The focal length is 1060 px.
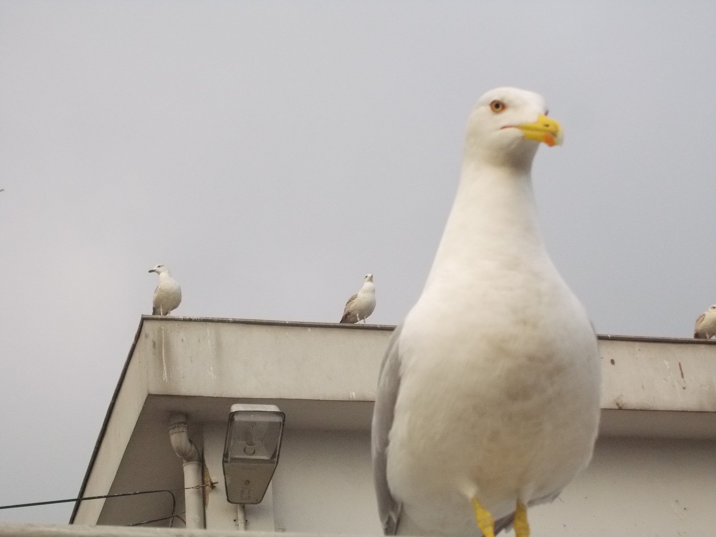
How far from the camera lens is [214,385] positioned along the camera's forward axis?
8344 millimetres

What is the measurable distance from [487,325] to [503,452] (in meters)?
0.51

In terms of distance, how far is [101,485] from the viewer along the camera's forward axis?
9555mm

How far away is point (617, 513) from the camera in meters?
9.22

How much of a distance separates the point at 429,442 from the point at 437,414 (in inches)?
5.3

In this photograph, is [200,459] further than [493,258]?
Yes

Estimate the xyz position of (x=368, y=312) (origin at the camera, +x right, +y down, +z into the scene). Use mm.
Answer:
(153, 647, 15797)

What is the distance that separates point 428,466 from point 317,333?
4.74 m

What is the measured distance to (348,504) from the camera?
875cm

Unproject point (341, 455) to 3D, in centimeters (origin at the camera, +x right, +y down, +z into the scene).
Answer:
(-14, 158, 898)

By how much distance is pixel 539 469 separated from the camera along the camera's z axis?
403 cm

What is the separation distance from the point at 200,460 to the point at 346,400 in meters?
1.30

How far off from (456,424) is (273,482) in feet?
16.7

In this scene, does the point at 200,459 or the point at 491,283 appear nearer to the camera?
the point at 491,283

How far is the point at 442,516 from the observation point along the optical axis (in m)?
4.46

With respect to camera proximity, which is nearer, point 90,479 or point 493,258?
point 493,258

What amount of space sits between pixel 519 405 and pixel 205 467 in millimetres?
5259

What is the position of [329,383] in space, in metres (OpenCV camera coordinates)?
(-0.23, 0.93, 8.56)

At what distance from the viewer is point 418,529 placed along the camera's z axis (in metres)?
4.72

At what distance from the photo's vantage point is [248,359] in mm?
8562

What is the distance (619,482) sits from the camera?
938 cm
